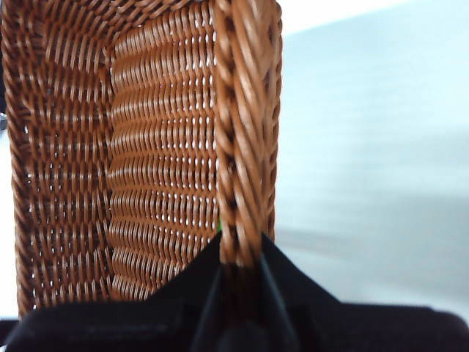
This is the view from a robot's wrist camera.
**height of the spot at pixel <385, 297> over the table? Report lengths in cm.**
Its height is 0 cm.

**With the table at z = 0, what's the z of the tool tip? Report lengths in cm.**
I'd estimate 16 cm.

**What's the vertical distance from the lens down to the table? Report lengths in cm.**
It's 27 cm up.

